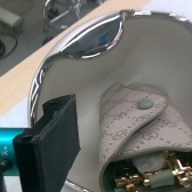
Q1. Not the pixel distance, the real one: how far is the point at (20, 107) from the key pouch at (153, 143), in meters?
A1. 0.200 meters

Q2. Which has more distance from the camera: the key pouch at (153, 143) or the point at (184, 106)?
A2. the point at (184, 106)

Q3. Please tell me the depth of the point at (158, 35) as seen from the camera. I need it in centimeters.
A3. 18.2 centimeters

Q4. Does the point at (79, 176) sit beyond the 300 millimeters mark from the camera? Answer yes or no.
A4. no

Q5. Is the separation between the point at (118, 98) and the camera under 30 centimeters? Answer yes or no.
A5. yes

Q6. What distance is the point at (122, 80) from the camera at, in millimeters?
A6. 216 millimeters

